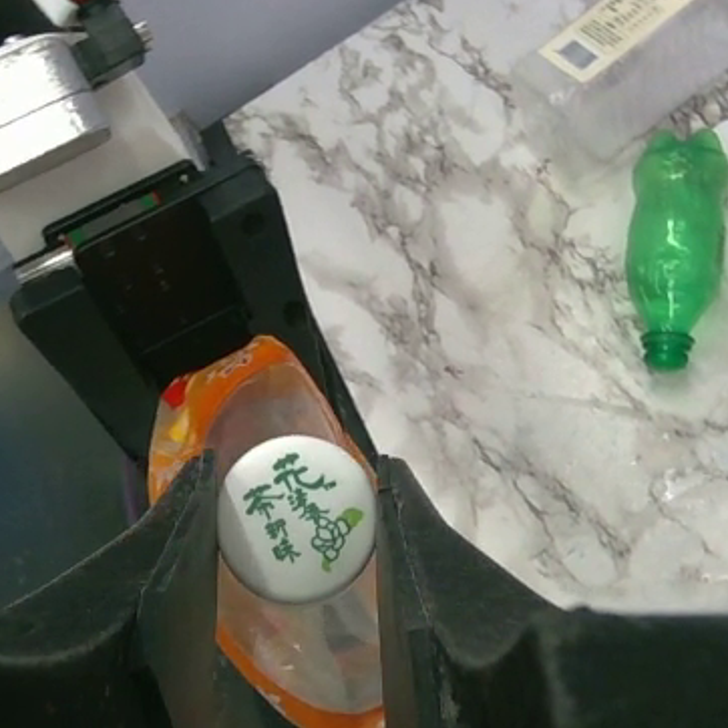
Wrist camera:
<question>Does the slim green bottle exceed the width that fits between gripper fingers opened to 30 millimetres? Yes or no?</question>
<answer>Yes</answer>
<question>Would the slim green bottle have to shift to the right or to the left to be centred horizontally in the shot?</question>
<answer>Left</answer>
